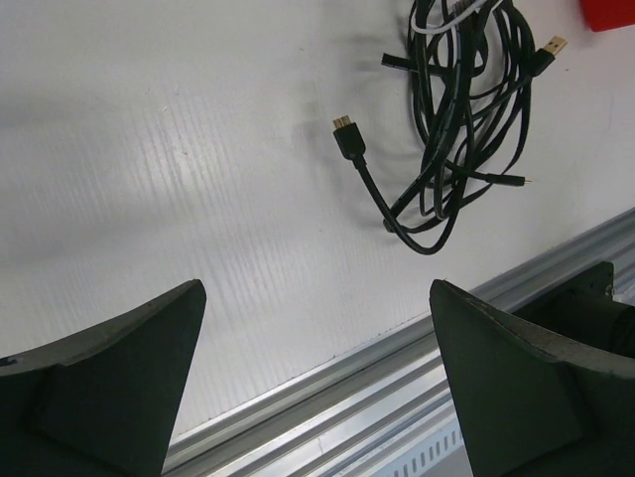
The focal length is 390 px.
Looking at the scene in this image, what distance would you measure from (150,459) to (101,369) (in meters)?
0.040

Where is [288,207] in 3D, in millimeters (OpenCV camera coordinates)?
(-13, -28, 268)

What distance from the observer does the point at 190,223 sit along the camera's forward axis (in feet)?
0.796

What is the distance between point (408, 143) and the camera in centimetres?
30.2

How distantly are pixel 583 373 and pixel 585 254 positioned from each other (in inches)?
19.27

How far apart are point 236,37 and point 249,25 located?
1.2cm

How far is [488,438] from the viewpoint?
9.8cm

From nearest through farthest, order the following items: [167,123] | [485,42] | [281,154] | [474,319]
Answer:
[474,319]
[167,123]
[281,154]
[485,42]

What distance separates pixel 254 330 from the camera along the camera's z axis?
10.90 inches

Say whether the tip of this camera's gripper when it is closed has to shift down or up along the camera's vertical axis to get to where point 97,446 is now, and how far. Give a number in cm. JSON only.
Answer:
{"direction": "down", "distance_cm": 2.4}

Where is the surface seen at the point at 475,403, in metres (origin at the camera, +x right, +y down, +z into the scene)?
(0.047, 0.043, 0.106)

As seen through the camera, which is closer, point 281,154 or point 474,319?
point 474,319

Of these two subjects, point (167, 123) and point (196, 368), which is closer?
point (167, 123)

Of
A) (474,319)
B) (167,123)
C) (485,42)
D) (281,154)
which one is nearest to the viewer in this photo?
(474,319)

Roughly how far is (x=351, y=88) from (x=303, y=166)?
66 mm

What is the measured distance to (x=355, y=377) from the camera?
1.080 feet

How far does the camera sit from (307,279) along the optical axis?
287mm

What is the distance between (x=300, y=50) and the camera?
0.251m

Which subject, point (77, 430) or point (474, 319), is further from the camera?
point (474, 319)

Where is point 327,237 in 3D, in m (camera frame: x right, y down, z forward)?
(0.015, -0.008, 0.287)

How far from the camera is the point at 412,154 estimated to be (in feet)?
1.003

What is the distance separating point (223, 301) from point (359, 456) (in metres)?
0.195

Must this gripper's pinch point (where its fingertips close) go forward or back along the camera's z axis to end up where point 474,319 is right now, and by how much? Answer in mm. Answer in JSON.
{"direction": "back", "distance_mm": 43}

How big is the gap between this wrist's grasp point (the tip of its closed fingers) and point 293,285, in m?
0.134

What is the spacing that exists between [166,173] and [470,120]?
234 mm

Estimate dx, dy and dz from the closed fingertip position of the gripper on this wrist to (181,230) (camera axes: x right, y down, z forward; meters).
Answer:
(-0.076, -0.028, 0.092)

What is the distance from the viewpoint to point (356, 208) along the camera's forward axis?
292 millimetres
